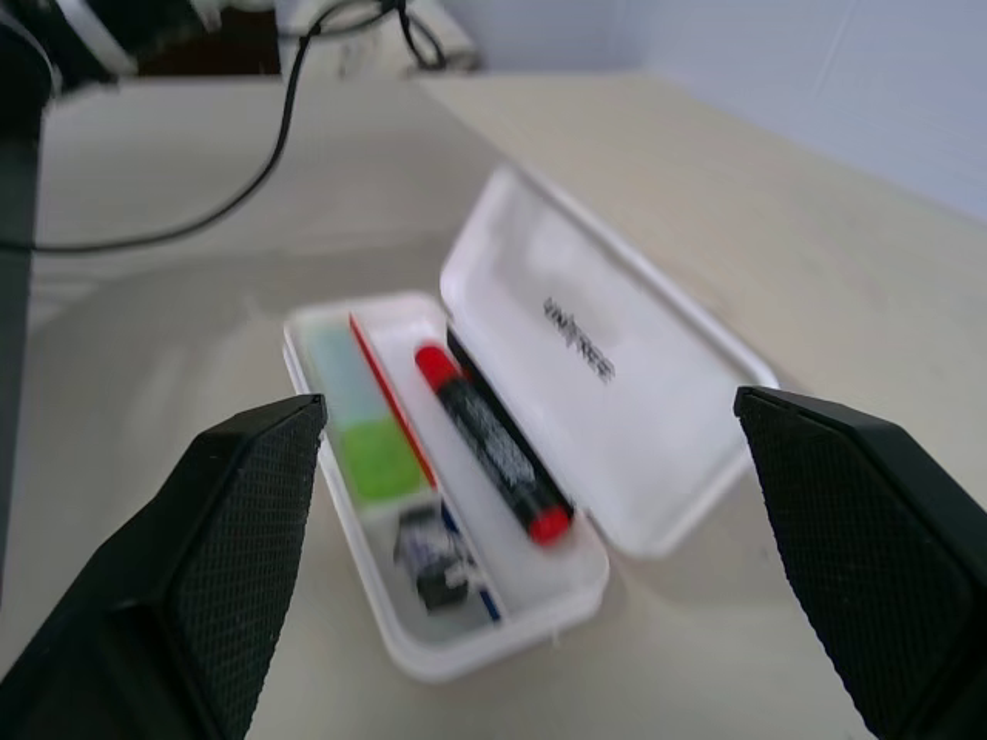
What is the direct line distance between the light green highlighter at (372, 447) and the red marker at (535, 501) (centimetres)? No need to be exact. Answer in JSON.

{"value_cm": 7}

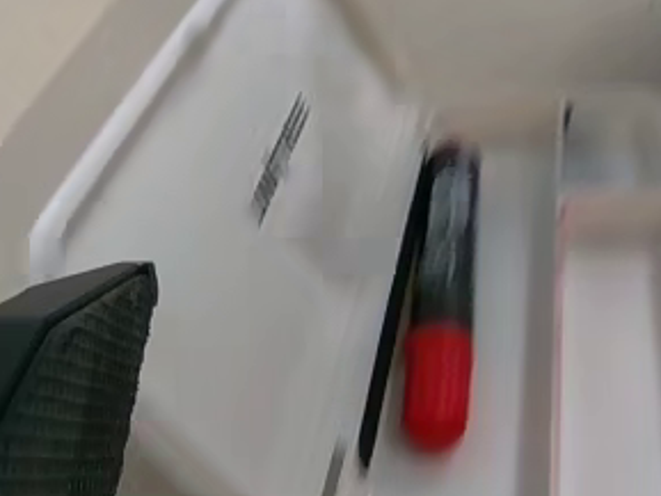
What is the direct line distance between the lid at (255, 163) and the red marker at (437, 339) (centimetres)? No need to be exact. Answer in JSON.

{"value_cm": 6}

